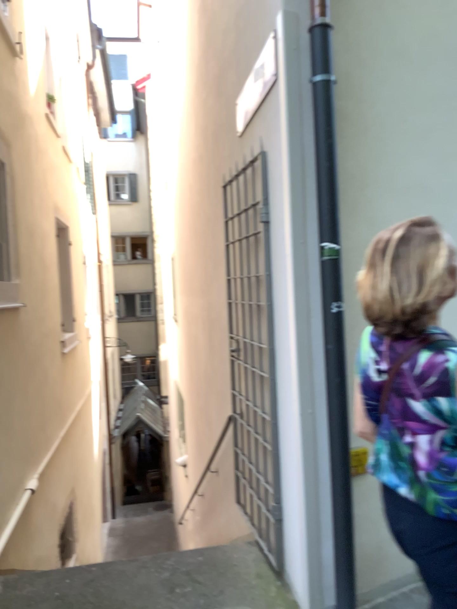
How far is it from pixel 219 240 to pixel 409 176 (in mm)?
1878

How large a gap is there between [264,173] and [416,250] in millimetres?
1518

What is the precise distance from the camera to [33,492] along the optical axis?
4.25 meters

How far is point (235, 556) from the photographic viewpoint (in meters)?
2.71

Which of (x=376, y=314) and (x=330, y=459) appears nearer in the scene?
(x=376, y=314)

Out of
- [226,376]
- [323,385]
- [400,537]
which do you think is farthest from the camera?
[226,376]

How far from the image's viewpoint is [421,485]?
3.76 ft

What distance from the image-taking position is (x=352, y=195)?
2.24 meters

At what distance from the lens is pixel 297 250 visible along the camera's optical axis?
2.09 meters

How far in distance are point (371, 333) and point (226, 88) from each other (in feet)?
8.59

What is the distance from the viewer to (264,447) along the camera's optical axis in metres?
2.71

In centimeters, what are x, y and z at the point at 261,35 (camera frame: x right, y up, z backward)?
(15, 128, -240)

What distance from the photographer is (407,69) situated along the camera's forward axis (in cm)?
238

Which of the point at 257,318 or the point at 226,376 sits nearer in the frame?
the point at 257,318

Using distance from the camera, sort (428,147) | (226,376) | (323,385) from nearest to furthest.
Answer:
(323,385)
(428,147)
(226,376)

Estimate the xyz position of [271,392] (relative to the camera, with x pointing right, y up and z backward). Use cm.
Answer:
(21, -45, -252)

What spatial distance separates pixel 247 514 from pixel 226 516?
53.1 inches

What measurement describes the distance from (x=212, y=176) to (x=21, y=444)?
2.68 meters

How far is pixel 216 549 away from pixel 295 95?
236 cm

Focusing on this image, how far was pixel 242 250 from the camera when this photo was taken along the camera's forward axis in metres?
2.99

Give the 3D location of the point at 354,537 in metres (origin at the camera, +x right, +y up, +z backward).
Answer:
(0.58, -1.08, -2.31)

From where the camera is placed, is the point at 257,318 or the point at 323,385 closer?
the point at 323,385

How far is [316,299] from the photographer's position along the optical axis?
208cm
